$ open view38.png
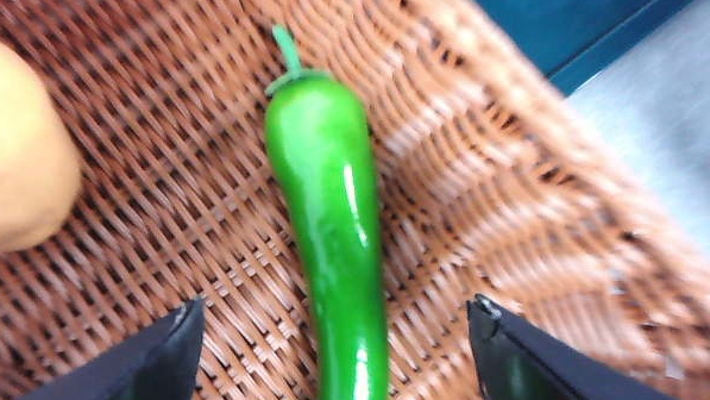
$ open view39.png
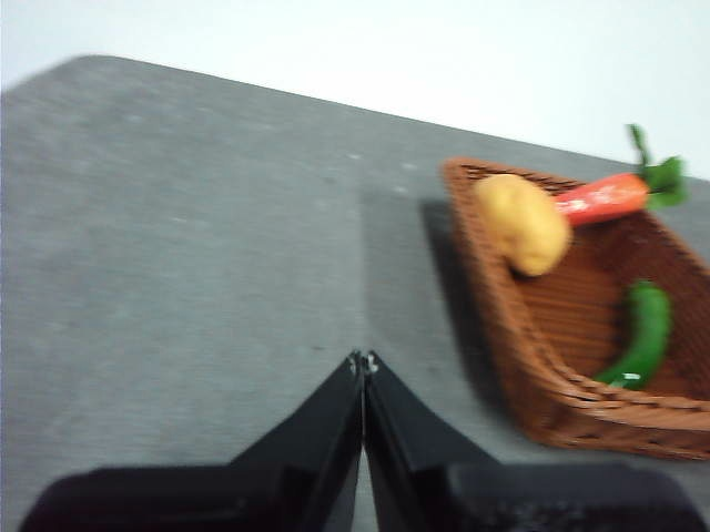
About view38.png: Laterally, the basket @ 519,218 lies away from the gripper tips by 2.1 inches right.
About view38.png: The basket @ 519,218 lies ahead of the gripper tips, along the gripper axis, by 1.9 inches.
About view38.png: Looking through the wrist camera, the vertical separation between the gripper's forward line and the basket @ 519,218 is 0.4 inches up.
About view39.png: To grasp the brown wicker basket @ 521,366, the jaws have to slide right.
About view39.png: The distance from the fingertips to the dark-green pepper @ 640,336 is 10.9 inches.
